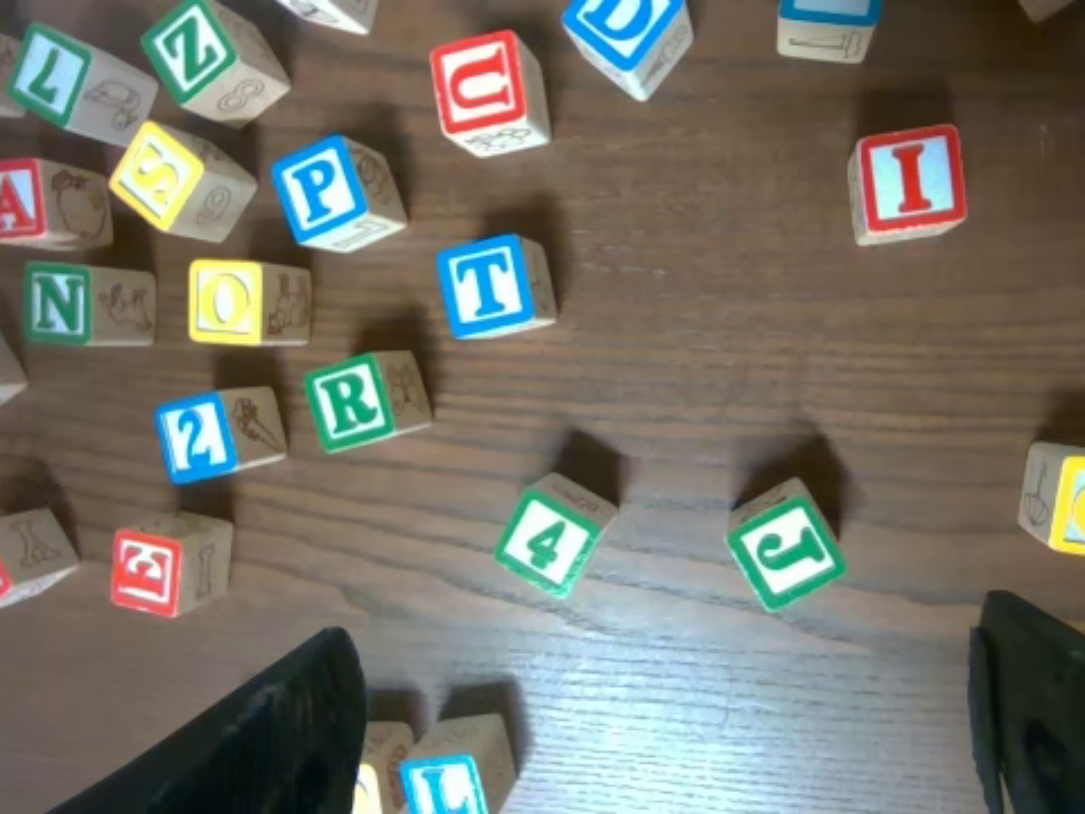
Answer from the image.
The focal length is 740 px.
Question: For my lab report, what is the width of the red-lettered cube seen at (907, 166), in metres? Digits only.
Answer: 0.032

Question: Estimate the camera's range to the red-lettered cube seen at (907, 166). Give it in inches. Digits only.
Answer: 8.8

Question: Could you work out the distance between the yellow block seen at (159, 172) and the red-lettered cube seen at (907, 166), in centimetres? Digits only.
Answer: 26.1

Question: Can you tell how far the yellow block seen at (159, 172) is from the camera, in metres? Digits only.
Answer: 0.264

